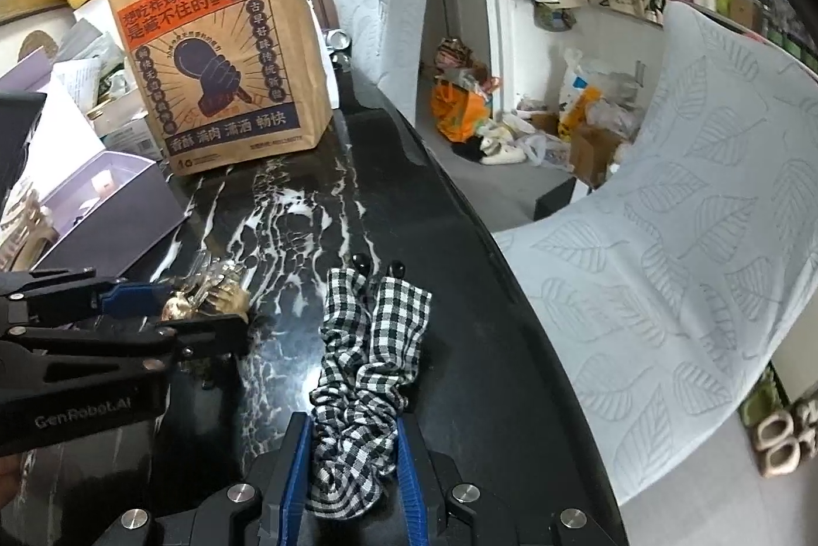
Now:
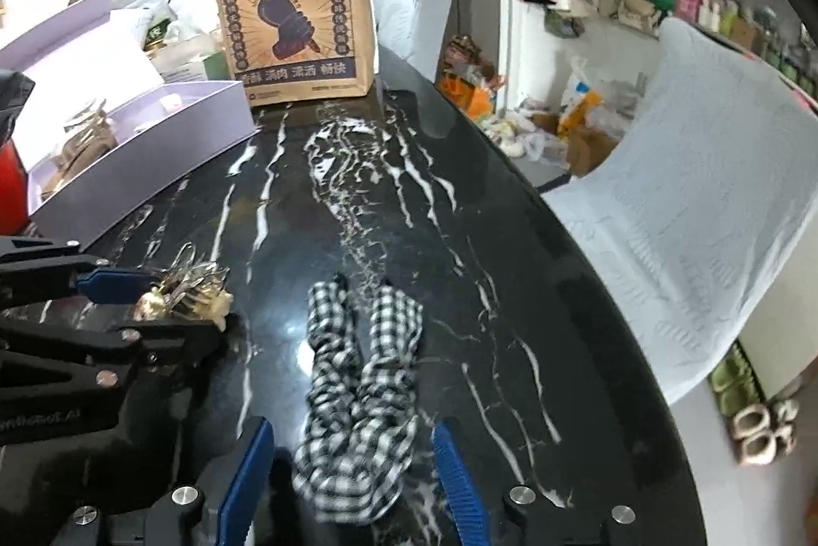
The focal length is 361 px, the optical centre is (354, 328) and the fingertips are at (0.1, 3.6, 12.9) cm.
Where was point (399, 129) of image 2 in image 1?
[344, 205]
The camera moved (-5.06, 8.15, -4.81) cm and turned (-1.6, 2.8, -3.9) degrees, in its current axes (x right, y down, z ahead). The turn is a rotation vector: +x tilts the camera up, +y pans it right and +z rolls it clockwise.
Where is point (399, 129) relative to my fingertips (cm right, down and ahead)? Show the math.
In image 1: (344, 205)
Lens distortion: too large to triangulate
Estimated depth ≈ 27.4 cm
Right of the camera ≈ 3.9 cm
Down from the camera ≈ -17.0 cm
From the fingertips = (right, down, depth) - fingertips = (3.9, -17.0, 27.4) - (0.1, 3.6, 12.9) = (3.8, -20.6, 14.5) cm
Between the fingers? no
